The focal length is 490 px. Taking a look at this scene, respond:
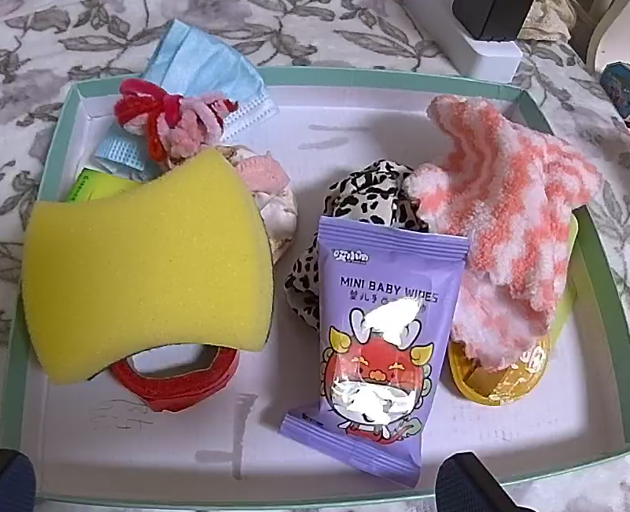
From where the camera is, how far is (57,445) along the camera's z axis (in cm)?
17.7

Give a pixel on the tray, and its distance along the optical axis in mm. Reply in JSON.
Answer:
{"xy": [600, 274], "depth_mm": 231}

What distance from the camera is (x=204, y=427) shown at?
191 millimetres

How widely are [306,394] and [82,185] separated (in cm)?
14.4

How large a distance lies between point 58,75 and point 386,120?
22.9 cm

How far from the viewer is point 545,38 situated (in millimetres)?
363

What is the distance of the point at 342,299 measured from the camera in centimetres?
18.3

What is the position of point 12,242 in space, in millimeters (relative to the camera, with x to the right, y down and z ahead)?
(-163, -11, 227)

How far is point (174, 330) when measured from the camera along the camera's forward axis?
0.157m

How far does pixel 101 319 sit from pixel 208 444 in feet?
0.237

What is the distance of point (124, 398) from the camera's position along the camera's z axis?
0.631ft

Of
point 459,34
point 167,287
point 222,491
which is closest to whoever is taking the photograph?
point 167,287

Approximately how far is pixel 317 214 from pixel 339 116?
77mm

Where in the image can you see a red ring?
(176, 380)

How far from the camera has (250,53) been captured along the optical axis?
0.319m

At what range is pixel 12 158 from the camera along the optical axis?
0.840 ft

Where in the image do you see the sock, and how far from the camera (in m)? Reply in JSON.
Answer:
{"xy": [499, 222], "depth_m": 0.187}

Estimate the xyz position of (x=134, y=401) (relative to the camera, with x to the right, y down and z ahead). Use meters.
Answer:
(-0.077, 0.063, 0.192)

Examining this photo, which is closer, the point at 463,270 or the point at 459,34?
the point at 463,270
